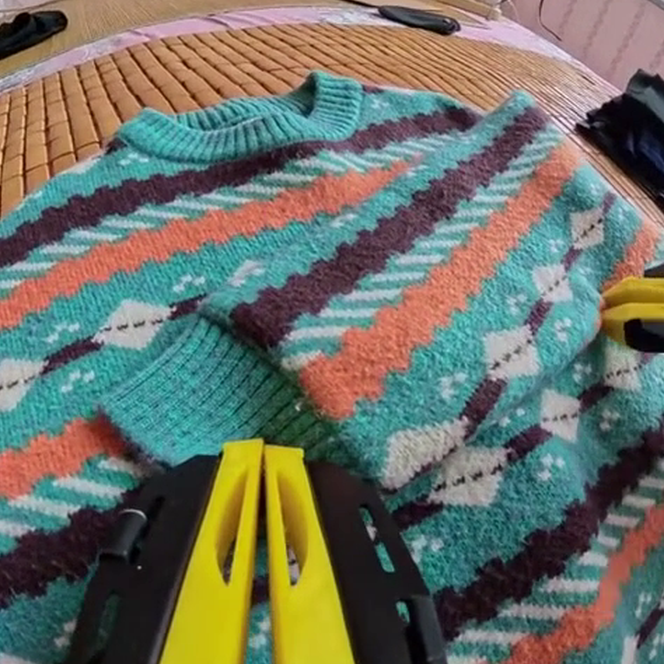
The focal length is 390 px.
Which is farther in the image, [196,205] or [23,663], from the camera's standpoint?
[196,205]

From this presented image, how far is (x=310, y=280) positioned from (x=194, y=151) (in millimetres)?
181

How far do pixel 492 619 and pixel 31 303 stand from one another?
0.337m

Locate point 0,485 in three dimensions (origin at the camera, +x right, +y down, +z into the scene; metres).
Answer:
(-0.169, 0.068, 0.144)

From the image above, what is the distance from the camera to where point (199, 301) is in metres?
0.243

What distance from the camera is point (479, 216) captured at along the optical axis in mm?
309

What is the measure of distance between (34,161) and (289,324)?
1.202 feet

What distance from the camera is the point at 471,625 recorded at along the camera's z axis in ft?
0.506

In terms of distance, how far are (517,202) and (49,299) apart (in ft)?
1.208

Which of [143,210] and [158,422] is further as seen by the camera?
[143,210]

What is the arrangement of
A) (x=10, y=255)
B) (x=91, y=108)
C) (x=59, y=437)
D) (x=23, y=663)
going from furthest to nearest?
1. (x=91, y=108)
2. (x=10, y=255)
3. (x=59, y=437)
4. (x=23, y=663)

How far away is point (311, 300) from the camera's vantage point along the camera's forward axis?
0.232 metres

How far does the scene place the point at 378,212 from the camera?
0.297m

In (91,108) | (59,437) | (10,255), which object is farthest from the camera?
(91,108)

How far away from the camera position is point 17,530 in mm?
134

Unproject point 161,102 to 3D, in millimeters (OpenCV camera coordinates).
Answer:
(-182, -282, 411)

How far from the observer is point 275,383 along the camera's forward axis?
20.0cm

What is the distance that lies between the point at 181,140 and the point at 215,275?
0.161m

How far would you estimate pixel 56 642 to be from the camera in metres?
0.110

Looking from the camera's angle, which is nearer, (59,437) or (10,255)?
(59,437)

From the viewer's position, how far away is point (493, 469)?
0.201 metres

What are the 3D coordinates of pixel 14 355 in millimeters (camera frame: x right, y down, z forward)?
(-193, 2, 194)
